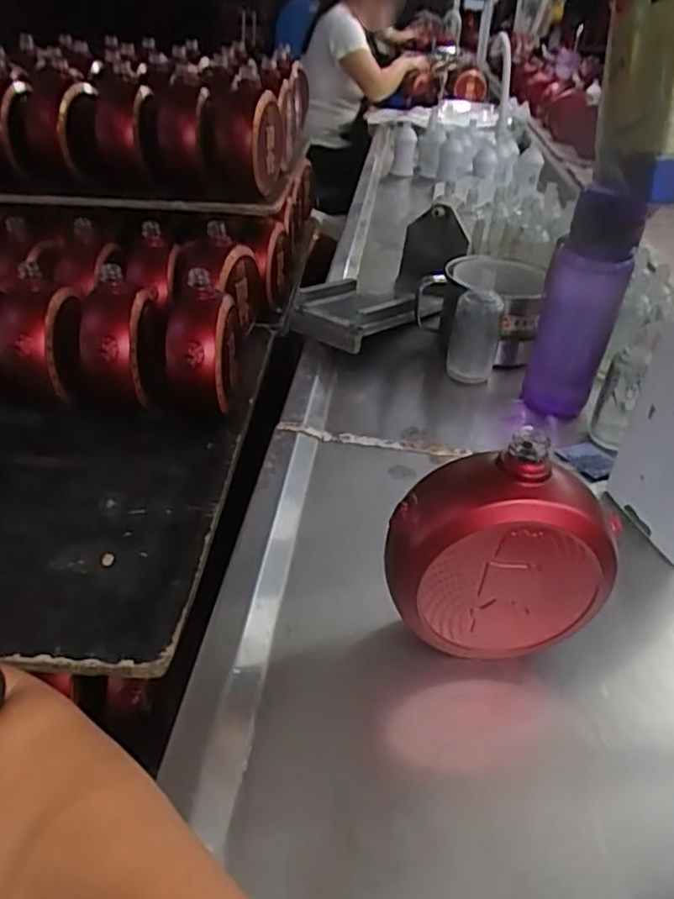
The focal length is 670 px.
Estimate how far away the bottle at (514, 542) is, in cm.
41.8
